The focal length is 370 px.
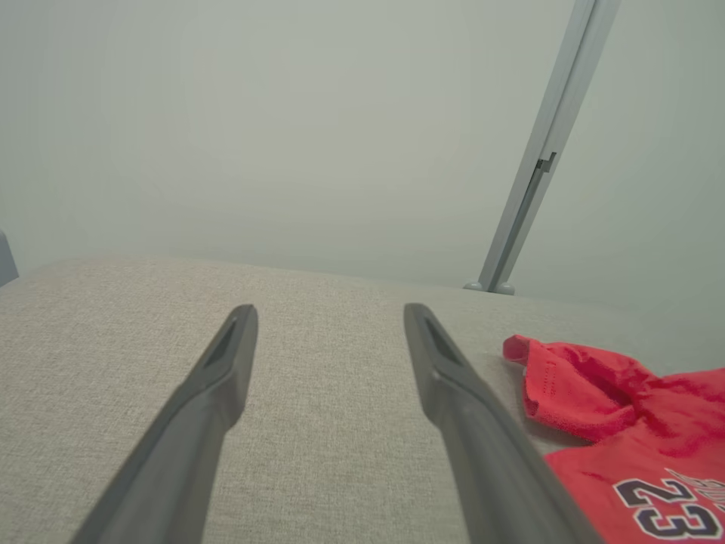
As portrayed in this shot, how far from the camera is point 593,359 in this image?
26.9 centimetres

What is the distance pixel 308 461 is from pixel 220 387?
148 mm

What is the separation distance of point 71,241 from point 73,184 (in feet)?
0.375

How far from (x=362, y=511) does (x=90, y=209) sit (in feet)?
2.324

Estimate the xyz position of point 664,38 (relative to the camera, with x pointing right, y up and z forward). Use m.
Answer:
(0.465, 0.360, 0.588)

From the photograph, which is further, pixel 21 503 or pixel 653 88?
pixel 653 88

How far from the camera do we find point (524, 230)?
2.375 ft

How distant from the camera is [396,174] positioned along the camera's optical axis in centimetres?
65.1

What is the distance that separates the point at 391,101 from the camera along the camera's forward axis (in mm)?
598

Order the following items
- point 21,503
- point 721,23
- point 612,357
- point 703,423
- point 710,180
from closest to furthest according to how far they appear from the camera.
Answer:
1. point 21,503
2. point 703,423
3. point 612,357
4. point 721,23
5. point 710,180

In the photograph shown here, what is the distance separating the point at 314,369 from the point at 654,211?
2.484 ft

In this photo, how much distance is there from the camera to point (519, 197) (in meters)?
0.689

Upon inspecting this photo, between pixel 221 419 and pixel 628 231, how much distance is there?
2.814ft

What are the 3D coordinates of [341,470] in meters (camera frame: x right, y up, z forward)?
(-0.011, -0.109, 0.197)

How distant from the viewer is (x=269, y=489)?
0.181m

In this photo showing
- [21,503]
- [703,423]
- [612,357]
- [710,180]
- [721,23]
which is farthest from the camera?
[710,180]

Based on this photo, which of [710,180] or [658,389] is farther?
[710,180]

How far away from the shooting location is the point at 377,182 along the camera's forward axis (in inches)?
25.76

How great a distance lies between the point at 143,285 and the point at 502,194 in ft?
1.937

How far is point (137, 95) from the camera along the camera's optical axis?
1.844 ft

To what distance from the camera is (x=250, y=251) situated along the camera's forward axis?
27.31 inches

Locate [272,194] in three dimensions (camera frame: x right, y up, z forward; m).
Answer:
(-0.158, 0.136, 0.649)

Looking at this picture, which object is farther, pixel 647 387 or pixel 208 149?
pixel 208 149
